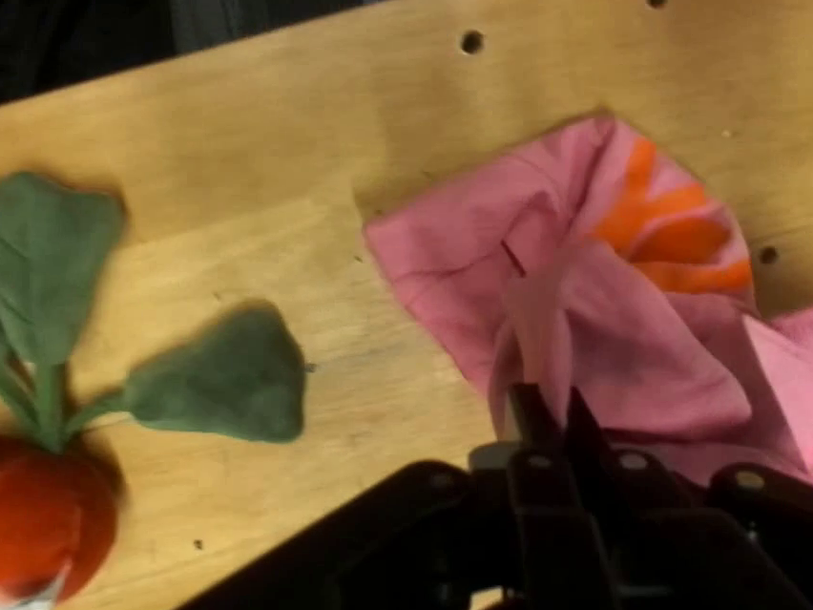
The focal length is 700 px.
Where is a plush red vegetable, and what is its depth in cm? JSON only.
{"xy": [10, 517], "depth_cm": 26.9}
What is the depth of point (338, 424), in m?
0.35
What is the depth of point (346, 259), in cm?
31.9
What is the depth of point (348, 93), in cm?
29.5
